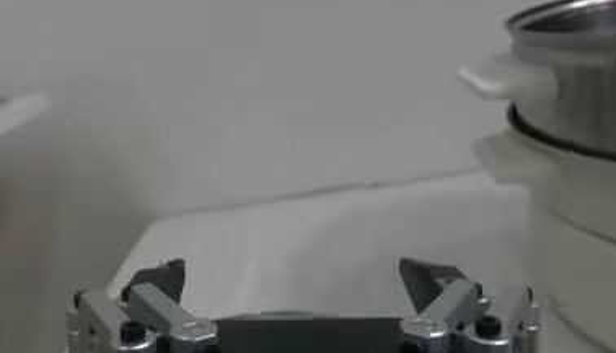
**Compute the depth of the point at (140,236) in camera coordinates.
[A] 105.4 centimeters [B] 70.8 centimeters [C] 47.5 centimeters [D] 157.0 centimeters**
B

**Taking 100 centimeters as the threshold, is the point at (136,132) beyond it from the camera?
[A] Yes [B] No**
B

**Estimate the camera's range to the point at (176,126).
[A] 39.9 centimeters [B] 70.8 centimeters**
B

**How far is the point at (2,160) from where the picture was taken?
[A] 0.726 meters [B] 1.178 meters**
A

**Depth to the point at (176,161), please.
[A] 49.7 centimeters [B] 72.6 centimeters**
B

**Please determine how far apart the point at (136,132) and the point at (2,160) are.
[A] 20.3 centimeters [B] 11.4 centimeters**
A

